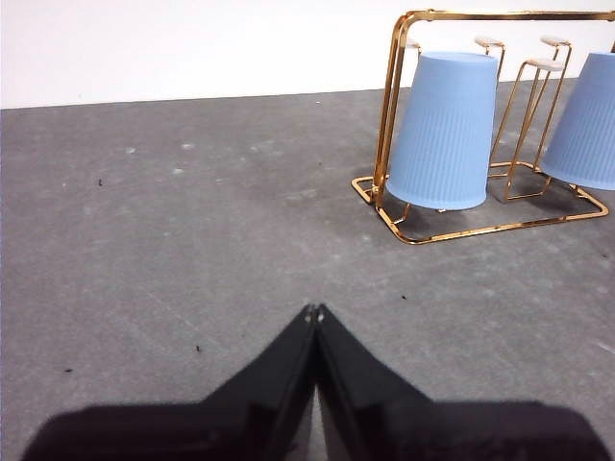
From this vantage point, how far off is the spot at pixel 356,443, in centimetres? 7.3
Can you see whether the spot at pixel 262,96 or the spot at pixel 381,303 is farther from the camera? spot at pixel 262,96
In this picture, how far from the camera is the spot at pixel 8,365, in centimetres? 25.0
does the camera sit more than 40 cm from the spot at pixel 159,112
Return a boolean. True
